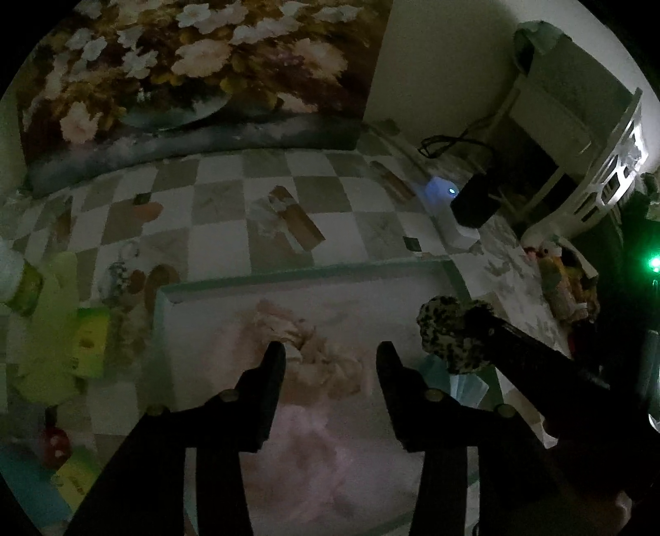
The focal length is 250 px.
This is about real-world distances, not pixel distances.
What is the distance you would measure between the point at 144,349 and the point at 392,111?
21.82 inches

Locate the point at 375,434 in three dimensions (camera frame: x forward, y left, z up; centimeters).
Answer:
(19.2, -4.1, -13.3)

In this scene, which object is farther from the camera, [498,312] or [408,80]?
[408,80]

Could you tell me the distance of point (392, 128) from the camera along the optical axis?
0.433 meters

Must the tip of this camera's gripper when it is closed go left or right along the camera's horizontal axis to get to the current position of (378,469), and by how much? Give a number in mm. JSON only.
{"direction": "right", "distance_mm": 45}

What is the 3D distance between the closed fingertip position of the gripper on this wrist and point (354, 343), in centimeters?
10.3

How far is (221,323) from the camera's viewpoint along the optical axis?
0.206 meters

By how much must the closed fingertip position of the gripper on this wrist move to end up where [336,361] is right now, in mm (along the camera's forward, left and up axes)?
(46, -6, -22)

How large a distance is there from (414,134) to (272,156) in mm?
332

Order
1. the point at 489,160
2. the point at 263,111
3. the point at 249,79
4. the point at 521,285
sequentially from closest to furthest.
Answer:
1. the point at 249,79
2. the point at 263,111
3. the point at 521,285
4. the point at 489,160

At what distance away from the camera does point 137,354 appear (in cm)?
17.6

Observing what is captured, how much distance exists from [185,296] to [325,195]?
0.678 feet

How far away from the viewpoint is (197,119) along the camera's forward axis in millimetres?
268

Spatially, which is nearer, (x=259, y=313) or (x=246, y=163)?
(x=259, y=313)

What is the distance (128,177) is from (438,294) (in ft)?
1.480

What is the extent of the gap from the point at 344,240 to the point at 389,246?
57 millimetres

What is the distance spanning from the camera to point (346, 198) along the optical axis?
0.317 meters

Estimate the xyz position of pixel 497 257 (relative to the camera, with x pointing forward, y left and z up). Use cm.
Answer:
(35.8, -28.3, 4.4)

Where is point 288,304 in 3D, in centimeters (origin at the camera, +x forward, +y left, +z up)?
(22.8, 3.7, -1.9)

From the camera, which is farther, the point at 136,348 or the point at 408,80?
the point at 408,80

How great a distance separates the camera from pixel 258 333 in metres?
0.191

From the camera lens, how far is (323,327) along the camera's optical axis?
0.228 metres

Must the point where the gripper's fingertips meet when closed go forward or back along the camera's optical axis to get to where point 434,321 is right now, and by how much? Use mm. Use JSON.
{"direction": "forward", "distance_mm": 59}

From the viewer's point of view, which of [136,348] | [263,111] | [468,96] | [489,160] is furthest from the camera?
[489,160]

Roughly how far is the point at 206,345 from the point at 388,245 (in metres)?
0.227

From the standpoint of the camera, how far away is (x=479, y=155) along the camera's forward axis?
50.7cm

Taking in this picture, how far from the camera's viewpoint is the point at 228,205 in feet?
0.884
